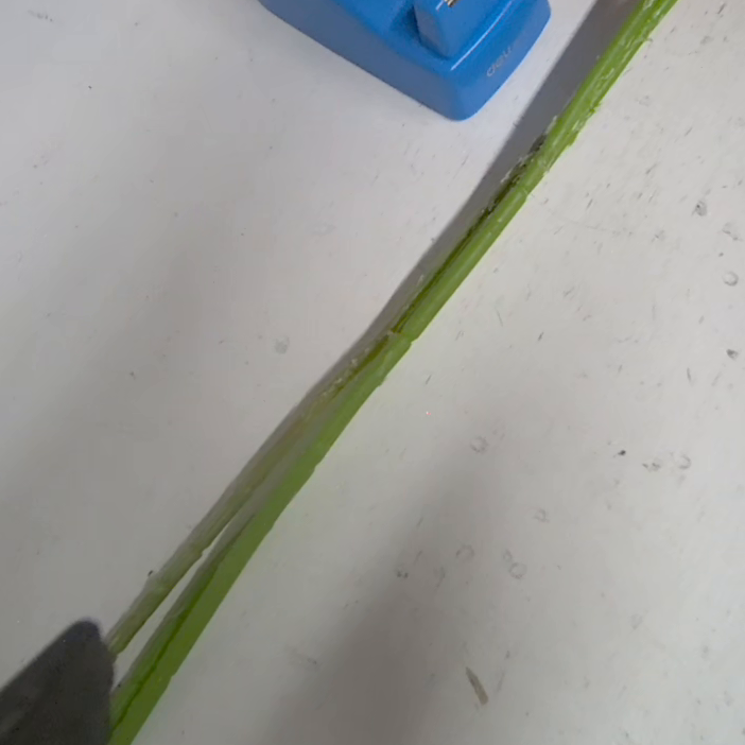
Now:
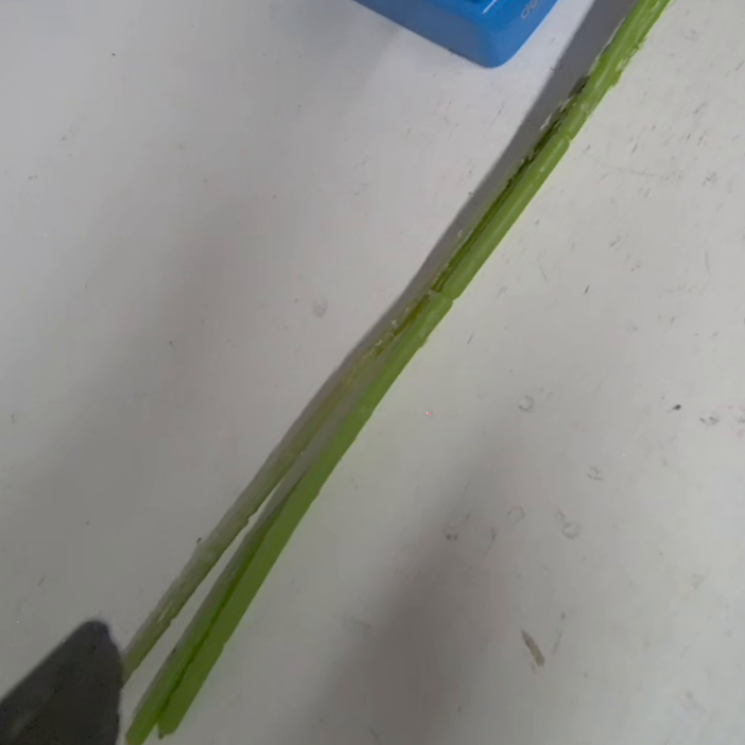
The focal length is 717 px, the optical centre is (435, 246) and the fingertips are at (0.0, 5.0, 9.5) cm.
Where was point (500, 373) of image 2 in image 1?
[455, 414]
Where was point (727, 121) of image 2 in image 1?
[675, 183]
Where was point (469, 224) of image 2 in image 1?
[430, 269]
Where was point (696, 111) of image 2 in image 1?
[647, 172]
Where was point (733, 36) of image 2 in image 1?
[683, 104]
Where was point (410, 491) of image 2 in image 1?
[362, 528]
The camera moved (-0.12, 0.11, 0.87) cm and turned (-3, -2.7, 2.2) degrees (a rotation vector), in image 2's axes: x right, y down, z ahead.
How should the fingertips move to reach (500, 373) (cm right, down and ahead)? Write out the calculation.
Same point in image 1: (455, 414)
Lens distortion: small
With the camera's turn undone = (455, 414) rotated by (3, 2.7, -2.2) degrees = (494, 374)
Disparity in x = 494 - 500 = -6 px, too small to triangulate
Depth ~ 20.2 cm
Right of the camera ~ 1.8 cm
Down from the camera ~ 3.3 cm
Offset = (right, down, depth) - fingertips = (1.8, 3.3, 20.2) - (0.0, 5.0, 9.5) = (1.8, -1.7, 10.7) cm
Between the fingers? no
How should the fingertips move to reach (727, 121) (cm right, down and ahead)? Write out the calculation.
Same point in image 1: (675, 183)
Lens distortion: small
With the camera's turn undone = (675, 183) rotated by (3, 2.7, -2.2) degrees = (711, 133)
Disparity in x = 711 - 727 = -16 px
Pixels from centre = 711 - 435 = 276 px
Depth = (focal length * move right - pixels from centre * move ahead) / disparity = (717 * (-0.12) - 276 * 0.87) / (-16) = (-86.04 - 240.12) / (-16) = -326.16 / (-16) = 20.4 cm
Right of the camera ~ 8.3 cm
Down from the camera ~ -3.3 cm
Offset = (right, down, depth) - fingertips = (8.3, -3.3, 20.4) - (0.0, 5.0, 9.5) = (8.3, -8.3, 10.9) cm
Between the fingers? no
